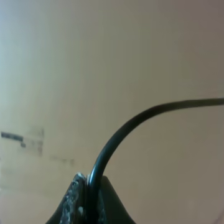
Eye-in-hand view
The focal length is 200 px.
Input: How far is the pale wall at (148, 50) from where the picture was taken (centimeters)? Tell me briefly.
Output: The range from the camera to the pale wall at (148, 50) is 45.0 centimeters.
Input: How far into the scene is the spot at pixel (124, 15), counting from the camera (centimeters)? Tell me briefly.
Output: In this image, the depth of the spot at pixel (124, 15) is roughly 41.8 centimeters.
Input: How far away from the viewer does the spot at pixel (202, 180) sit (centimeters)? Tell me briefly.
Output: Seen from the camera, the spot at pixel (202, 180) lies at a depth of 60.8 centimeters.
